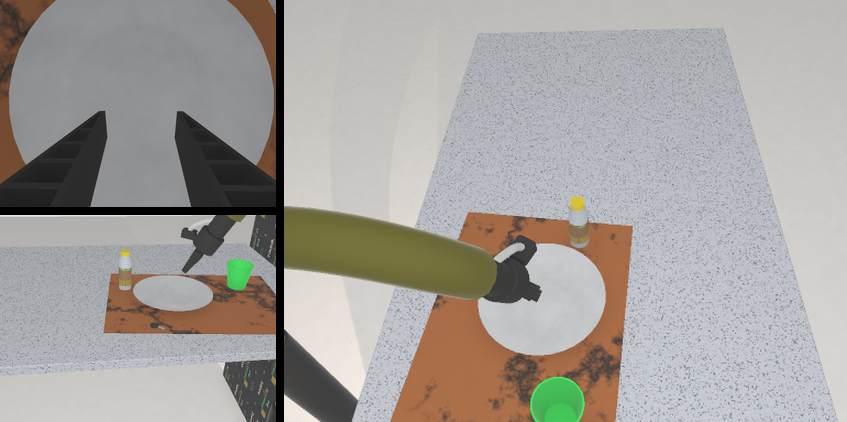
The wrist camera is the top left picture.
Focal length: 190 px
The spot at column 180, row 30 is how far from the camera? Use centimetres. Around 20.2 cm.
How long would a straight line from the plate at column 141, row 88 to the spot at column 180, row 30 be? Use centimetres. Around 7.6 cm.
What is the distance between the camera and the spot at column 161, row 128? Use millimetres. Around 193 mm.
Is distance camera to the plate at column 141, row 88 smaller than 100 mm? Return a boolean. False
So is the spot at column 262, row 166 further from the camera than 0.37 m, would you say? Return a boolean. False
